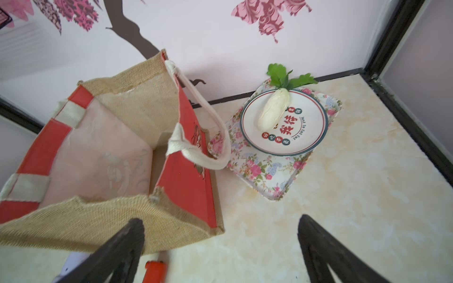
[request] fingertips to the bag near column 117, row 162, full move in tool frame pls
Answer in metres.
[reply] 0.242m left / 0.128m down / 0.239m forward
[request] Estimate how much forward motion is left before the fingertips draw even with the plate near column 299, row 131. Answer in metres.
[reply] 0.284m
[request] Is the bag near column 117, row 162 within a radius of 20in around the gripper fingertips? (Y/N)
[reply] Y
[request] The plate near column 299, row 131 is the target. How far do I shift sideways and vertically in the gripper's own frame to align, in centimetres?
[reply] 18.7cm right / 7.2cm down
